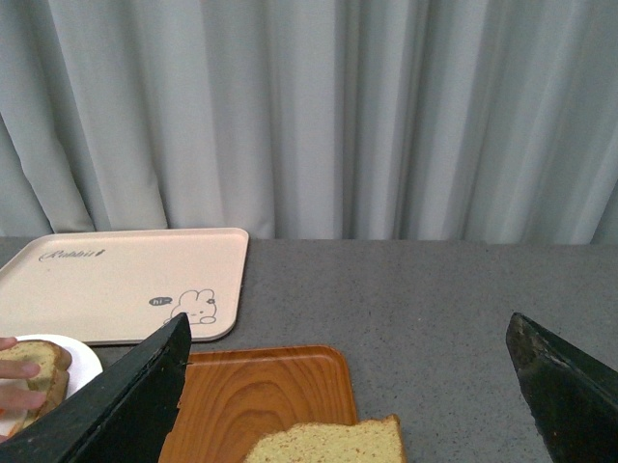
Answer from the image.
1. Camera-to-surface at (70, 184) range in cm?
64.0
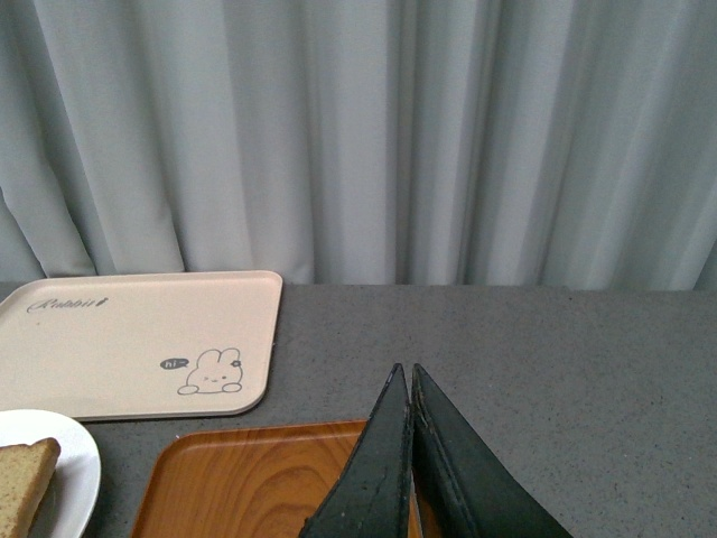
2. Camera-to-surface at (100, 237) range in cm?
63.3
